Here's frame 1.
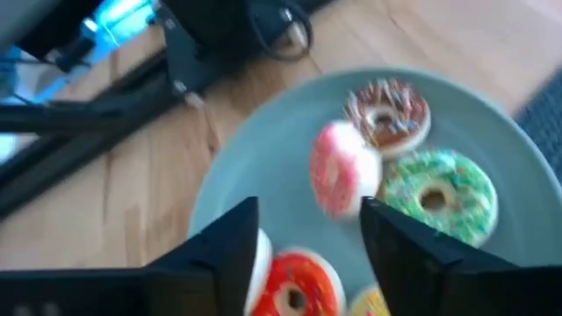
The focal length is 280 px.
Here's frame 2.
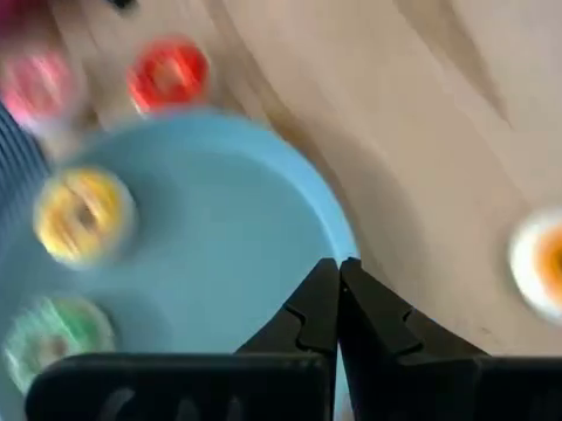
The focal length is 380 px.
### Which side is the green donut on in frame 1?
right

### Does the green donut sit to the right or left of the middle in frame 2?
left

